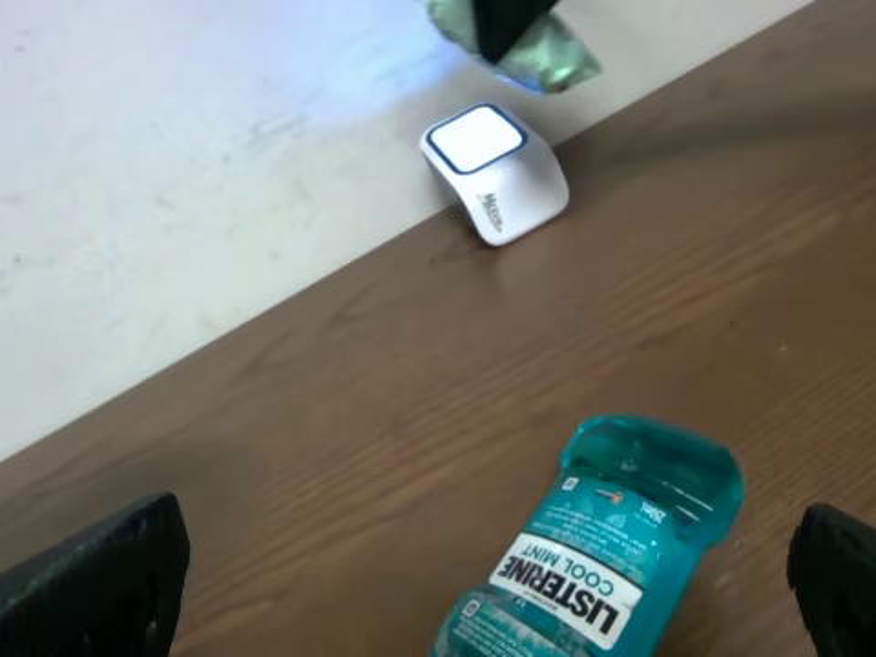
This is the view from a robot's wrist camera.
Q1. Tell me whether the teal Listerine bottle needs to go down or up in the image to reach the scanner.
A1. Up.

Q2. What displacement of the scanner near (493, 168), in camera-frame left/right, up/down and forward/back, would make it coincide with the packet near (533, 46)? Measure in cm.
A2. Right 2.6 cm, up 3.8 cm, back 13.4 cm.

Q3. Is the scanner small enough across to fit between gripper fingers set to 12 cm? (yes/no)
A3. Yes.

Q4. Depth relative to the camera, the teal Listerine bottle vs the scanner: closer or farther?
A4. Closer.

